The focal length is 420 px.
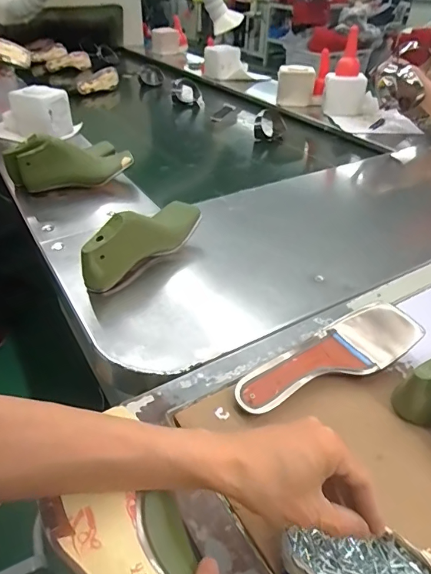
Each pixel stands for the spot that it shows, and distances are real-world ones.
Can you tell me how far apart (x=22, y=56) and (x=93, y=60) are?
1.158m

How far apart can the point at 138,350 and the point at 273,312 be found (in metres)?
0.202

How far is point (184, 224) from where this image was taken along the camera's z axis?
0.711 m

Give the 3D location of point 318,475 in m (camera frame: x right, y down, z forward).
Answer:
(0.070, 0.129, 0.286)

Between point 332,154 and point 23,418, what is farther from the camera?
point 332,154

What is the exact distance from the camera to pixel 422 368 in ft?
1.414

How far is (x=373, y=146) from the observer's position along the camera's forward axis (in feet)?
4.411

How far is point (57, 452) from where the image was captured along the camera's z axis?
26.5 centimetres

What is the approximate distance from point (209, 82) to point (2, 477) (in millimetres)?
1863

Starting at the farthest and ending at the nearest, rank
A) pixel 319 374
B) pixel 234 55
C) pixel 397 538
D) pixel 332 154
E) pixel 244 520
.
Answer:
pixel 234 55 → pixel 332 154 → pixel 319 374 → pixel 244 520 → pixel 397 538

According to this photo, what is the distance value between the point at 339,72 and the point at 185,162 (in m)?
0.634

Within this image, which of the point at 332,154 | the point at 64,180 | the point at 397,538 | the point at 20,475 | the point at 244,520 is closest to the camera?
the point at 20,475

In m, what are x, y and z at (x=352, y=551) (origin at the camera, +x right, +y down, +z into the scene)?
(0.112, 0.216, 0.341)

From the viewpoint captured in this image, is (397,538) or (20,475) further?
(397,538)

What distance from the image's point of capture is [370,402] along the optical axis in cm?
47.1

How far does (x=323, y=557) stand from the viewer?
1.105 ft

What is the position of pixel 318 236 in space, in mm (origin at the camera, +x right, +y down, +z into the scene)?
(199, -98, 818)

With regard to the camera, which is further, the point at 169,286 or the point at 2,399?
the point at 169,286

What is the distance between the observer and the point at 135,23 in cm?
232.7

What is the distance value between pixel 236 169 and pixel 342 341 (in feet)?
2.588

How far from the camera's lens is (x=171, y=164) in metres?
1.178

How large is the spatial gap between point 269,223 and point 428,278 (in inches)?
12.32

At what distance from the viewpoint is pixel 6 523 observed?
1.035 meters
